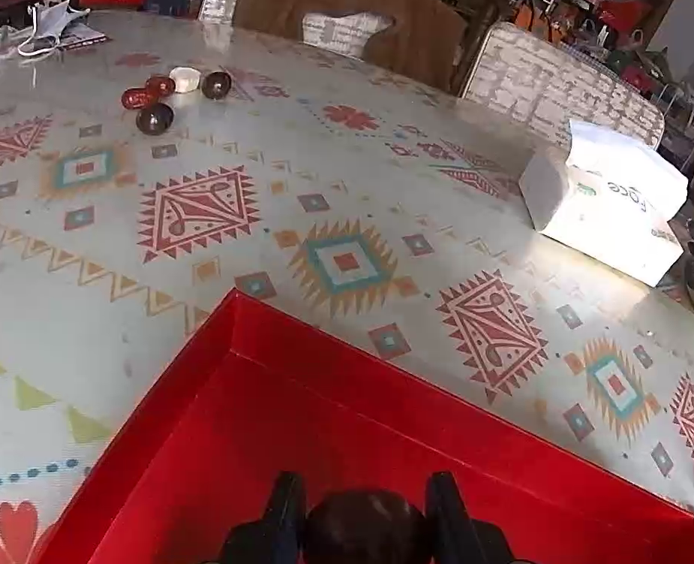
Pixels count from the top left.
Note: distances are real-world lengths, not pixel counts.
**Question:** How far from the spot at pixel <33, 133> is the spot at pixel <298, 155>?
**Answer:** The distance is about 0.213m.

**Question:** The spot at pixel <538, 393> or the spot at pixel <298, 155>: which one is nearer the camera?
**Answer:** The nearer one is the spot at pixel <538, 393>.

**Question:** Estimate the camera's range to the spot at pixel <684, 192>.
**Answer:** Depth: 0.335m.

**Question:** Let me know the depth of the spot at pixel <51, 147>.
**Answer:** I'd estimate 0.274m.

